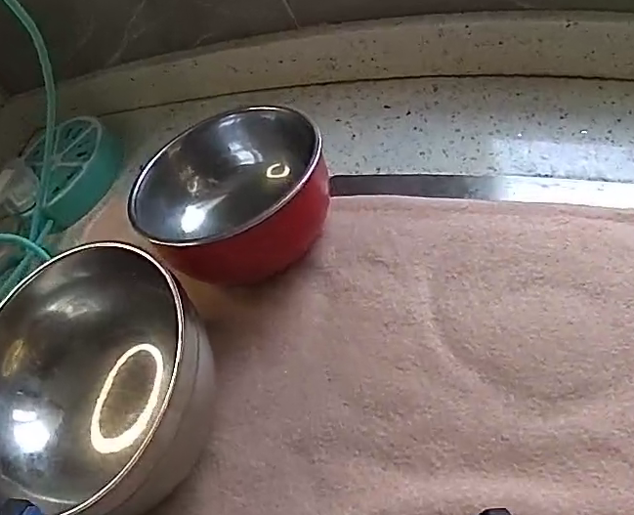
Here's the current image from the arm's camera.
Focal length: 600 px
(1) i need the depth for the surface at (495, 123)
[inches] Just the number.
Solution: 15.0
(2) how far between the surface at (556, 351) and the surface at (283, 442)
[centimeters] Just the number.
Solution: 13.2
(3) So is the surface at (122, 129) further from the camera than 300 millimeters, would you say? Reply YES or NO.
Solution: YES.
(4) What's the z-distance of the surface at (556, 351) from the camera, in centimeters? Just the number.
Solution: 25.2
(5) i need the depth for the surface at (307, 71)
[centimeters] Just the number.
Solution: 45.4
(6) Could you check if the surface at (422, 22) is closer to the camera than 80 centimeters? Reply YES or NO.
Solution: YES.
